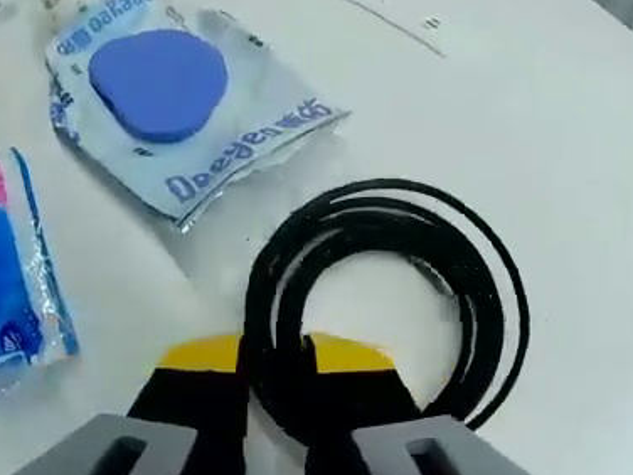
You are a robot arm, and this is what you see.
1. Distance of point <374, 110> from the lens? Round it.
0.19 meters
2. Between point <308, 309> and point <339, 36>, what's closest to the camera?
Point <308, 309>
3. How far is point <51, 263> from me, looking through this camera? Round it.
0.13 meters
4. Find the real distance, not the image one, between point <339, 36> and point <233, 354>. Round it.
0.22 meters
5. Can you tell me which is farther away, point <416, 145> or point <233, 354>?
Point <416, 145>
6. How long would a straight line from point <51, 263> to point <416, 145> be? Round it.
0.19 meters
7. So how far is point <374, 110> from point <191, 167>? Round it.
0.11 meters
